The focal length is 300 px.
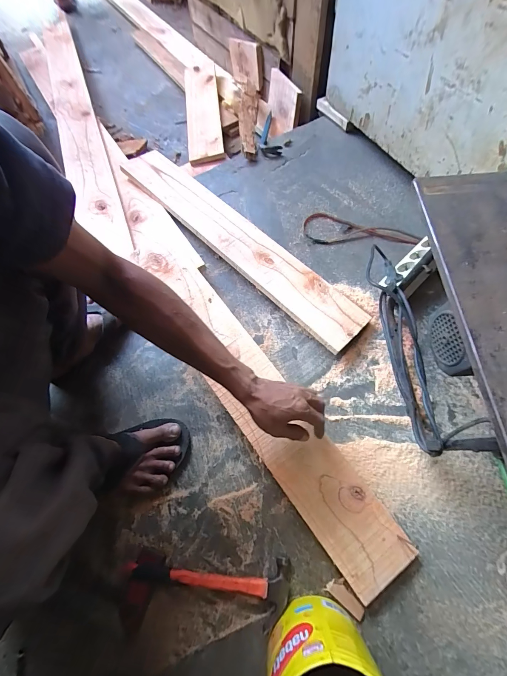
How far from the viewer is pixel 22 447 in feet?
1.065

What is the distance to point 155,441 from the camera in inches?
21.21

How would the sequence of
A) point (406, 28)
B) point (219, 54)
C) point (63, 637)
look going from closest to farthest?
1. point (63, 637)
2. point (406, 28)
3. point (219, 54)

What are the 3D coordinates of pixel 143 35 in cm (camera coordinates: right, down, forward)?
(-45.9, -125.7, 123.0)

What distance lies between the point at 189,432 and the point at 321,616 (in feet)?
1.117

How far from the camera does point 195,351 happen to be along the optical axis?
405 mm

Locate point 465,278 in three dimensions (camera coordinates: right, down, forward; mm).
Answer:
(283, -79, 396)

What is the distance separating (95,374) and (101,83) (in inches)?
50.71

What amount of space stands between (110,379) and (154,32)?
4.766ft

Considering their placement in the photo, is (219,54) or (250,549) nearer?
(250,549)

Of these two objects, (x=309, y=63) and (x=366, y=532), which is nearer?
(x=366, y=532)

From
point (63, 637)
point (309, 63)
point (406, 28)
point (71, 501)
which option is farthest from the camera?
point (309, 63)

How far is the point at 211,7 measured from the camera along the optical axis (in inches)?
37.59

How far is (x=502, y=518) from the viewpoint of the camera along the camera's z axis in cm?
49.7

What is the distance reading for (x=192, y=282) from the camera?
0.607 meters

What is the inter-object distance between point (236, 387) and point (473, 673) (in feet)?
1.775

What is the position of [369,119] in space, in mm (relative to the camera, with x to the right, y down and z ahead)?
(291, -546, 740)

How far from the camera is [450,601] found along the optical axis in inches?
18.25

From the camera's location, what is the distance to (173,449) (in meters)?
0.541

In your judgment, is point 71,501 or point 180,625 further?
point 180,625

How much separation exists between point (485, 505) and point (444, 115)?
736 millimetres

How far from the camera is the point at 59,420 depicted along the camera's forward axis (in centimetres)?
59.5

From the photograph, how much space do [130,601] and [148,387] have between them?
0.349 meters
